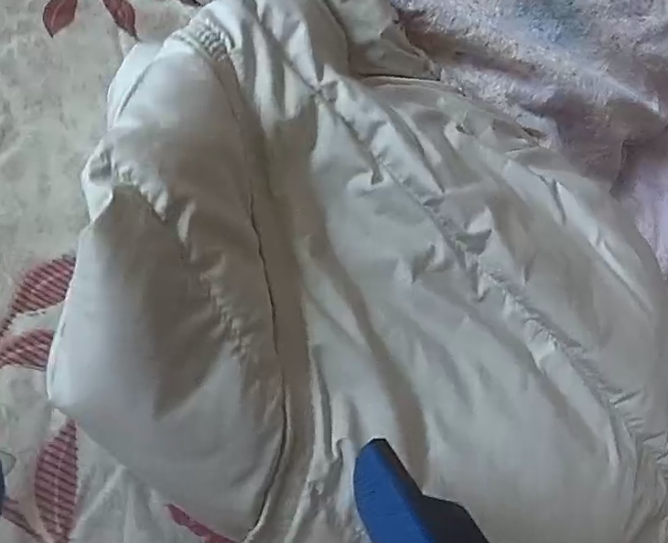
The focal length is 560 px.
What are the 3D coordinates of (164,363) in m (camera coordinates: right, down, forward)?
(-0.037, 0.020, 0.119)

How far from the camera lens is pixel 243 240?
143 millimetres

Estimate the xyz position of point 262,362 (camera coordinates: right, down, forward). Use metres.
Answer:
(-0.018, 0.022, 0.137)

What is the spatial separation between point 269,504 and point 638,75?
15.10 inches

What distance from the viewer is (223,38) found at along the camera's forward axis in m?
0.173

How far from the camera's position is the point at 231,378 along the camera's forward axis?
0.130 m

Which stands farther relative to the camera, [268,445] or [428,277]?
[428,277]

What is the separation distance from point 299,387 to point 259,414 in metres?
0.018

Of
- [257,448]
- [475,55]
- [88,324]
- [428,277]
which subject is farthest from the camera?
[475,55]

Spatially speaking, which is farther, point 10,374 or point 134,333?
point 10,374

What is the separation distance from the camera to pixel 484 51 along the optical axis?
0.318 meters

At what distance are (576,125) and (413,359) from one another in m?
0.270

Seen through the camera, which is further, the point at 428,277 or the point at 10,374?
the point at 428,277

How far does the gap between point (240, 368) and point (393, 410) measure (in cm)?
4.9

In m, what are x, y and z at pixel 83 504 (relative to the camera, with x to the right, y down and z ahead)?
(-0.065, 0.064, 0.132)

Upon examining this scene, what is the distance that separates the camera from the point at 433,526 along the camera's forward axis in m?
0.086

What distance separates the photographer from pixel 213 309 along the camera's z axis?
5.14 inches

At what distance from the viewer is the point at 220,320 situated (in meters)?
0.132

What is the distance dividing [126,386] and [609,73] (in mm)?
377

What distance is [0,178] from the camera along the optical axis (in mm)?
159

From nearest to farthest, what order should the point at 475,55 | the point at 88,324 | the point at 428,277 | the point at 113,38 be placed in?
the point at 88,324 < the point at 428,277 < the point at 113,38 < the point at 475,55

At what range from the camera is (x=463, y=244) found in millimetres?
181

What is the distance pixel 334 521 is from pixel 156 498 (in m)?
0.053
